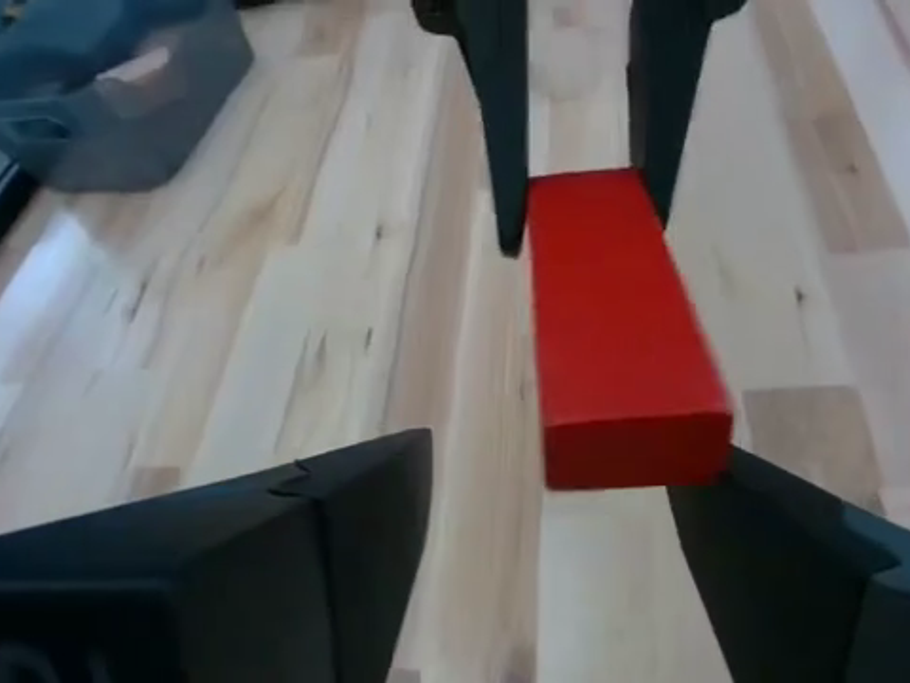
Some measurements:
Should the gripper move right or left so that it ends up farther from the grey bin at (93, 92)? Right.
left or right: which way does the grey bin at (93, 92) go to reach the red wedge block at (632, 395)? Right.
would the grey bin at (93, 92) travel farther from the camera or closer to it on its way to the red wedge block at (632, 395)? Closer.
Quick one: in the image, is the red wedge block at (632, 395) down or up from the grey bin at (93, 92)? Down.
